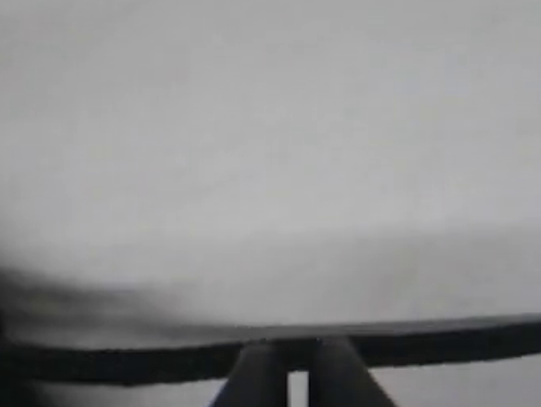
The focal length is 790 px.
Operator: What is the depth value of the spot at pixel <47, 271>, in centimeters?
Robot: 23.8 cm
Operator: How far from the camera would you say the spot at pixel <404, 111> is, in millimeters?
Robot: 221 mm
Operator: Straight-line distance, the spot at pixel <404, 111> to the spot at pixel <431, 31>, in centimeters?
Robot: 2.4 cm
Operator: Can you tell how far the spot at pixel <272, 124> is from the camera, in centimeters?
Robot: 22.9 cm
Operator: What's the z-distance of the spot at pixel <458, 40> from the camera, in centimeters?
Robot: 22.0 cm
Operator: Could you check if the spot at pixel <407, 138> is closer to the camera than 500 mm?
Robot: Yep
